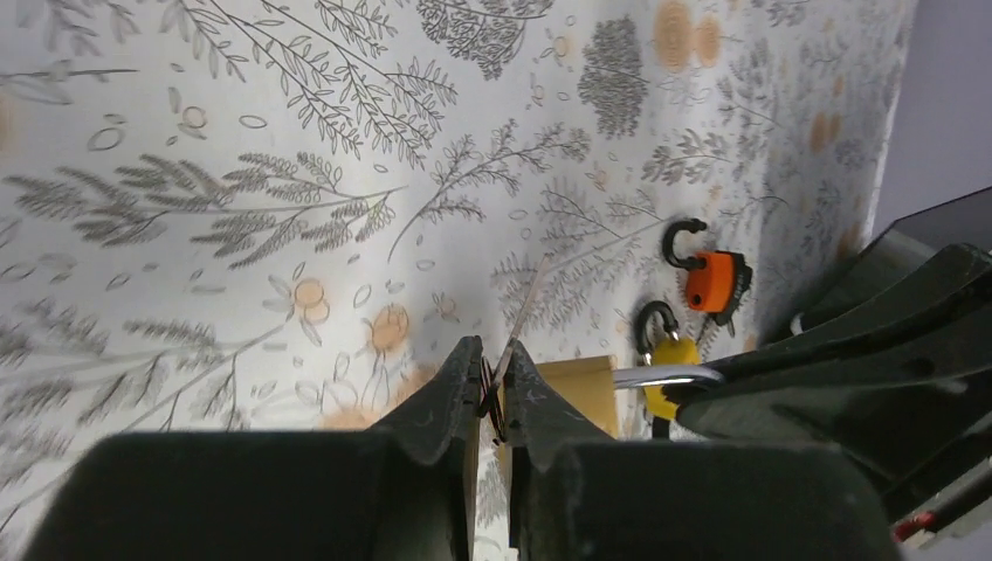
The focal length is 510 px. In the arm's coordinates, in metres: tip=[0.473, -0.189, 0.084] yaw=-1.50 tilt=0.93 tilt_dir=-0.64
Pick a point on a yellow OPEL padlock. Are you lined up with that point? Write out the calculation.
Yellow OPEL padlock: pixel (676, 351)
Where the gripper would land if it went straight down: (373, 301)
Gap right in the image: about 0.212 m
Gap up in the image: about -0.065 m
Image right, in the arm's axes = (cos(yaw), sin(yaw)) = (cos(-1.50), sin(-1.50)) = (0.071, -0.997)
Image up, in the arm's axes = (-sin(yaw), cos(yaw)) = (0.997, 0.071)
Move = gap right * image right + gap up * image up = 0.212 * (0.071, -0.997) + (-0.065) * (0.997, 0.071) = (-0.050, -0.216) m
Target = tip + move = (0.473, -0.189) + (-0.050, -0.216) = (0.423, -0.405) m
Distance to move = sqrt((-0.050)^2 + (-0.216)^2) = 0.222 m
Lined up (within 0.02 m)? 0.222 >= 0.02, so no
